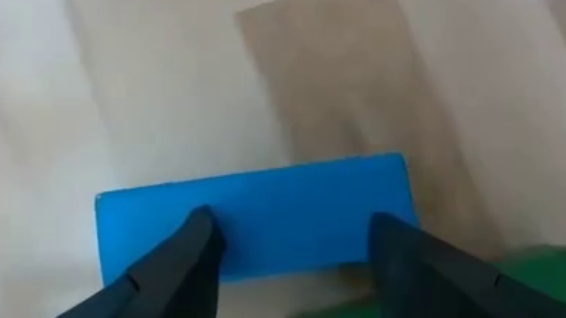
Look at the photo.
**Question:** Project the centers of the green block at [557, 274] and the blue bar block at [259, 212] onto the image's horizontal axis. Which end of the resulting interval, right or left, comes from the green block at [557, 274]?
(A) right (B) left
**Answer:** (A)

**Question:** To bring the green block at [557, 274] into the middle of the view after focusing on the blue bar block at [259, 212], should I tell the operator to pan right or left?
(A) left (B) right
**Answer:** (B)

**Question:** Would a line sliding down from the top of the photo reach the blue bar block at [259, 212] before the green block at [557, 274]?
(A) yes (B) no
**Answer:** (A)

